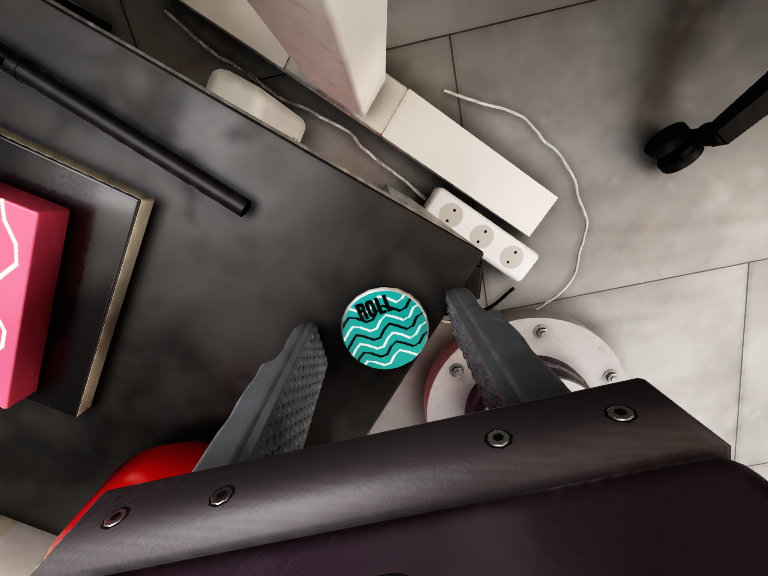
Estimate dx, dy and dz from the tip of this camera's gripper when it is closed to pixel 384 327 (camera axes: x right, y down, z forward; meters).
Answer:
(0.000, -0.001, -0.005)

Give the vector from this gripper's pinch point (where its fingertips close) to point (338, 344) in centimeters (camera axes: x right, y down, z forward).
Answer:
(-2.3, 0.9, 0.3)

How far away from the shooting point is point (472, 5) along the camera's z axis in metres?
0.530

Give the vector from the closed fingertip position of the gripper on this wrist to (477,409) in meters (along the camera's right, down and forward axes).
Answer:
(0.155, 0.182, 0.433)

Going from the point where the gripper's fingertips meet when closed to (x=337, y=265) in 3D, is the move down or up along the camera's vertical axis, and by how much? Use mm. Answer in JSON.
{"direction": "up", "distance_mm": 31}

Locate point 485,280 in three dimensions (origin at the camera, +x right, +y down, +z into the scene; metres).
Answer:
(0.176, -0.013, 0.646)

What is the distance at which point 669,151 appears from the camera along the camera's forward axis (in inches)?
21.18

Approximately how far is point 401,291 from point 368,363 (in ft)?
0.132

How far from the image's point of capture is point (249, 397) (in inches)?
4.84

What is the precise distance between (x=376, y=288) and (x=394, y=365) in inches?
1.59

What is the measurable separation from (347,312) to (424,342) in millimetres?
40

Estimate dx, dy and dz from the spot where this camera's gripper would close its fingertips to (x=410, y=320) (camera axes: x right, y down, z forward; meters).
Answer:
(0.012, -0.004, -0.006)

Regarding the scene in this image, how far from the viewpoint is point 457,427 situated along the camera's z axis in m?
0.069

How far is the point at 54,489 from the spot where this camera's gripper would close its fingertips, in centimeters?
21.4

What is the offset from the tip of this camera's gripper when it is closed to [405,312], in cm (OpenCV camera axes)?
(1.0, -0.8, -0.7)

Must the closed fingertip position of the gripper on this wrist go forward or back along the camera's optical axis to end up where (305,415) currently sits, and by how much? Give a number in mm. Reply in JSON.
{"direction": "back", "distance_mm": 44}

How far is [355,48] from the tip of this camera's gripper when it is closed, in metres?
0.220

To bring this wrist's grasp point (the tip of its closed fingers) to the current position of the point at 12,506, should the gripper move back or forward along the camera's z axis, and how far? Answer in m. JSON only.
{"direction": "forward", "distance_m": 0.032}

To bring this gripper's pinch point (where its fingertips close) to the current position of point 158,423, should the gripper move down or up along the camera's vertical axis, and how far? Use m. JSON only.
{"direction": "down", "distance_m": 0.053}

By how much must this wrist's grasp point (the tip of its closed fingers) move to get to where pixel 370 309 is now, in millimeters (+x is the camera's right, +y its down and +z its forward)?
(-7, -10, -8)
